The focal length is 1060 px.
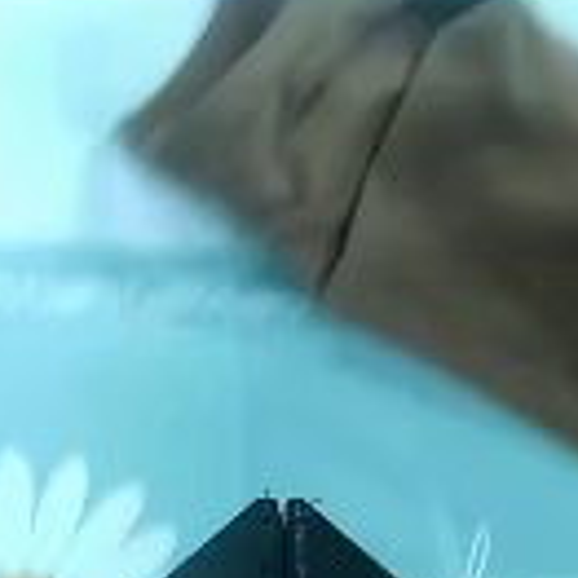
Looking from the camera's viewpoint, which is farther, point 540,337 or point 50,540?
point 540,337

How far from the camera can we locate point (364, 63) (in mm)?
429

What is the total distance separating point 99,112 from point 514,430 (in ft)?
0.67

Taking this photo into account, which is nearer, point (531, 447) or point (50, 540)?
point (50, 540)

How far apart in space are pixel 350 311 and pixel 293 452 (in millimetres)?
60

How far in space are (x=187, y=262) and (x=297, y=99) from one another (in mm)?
82

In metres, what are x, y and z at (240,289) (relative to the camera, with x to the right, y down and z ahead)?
(-0.018, 0.000, 0.386)

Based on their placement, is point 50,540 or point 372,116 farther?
point 372,116

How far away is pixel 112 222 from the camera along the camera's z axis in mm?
369

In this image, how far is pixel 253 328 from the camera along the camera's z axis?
385mm

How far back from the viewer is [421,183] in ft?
1.41

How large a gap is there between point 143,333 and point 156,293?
0.050 ft

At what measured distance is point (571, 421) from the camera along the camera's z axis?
0.44 metres

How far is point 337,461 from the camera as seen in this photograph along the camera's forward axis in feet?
1.28

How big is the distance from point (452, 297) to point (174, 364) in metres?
0.12

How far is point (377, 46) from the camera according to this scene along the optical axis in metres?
0.43

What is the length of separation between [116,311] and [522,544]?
18.9 cm

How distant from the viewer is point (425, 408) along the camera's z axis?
41.2 cm

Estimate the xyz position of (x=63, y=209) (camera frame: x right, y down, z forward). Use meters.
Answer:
(-0.076, -0.027, 0.362)

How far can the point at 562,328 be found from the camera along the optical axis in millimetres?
448

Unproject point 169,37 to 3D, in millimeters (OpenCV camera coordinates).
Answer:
(-43, -91, 394)
